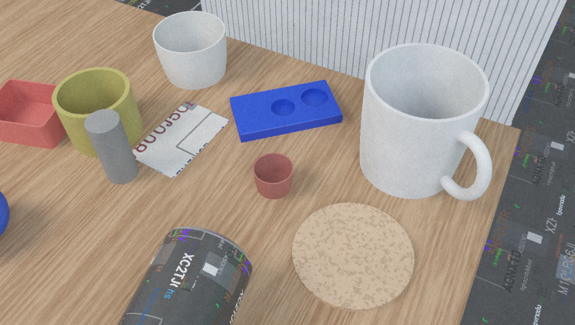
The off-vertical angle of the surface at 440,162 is 2°.
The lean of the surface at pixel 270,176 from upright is 90°.
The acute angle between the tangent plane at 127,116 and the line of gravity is 0°.
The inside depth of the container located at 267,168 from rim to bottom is 2 cm.
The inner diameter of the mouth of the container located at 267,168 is 3 cm.
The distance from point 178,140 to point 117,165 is 7 cm.
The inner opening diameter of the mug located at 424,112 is 9 cm.
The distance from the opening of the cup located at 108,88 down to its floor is 5 cm.
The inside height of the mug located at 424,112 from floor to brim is 9 cm.
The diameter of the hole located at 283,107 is 2 cm.
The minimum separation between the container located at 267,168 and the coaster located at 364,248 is 3 cm.
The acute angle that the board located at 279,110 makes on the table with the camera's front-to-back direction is 76°.
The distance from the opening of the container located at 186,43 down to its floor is 5 cm.
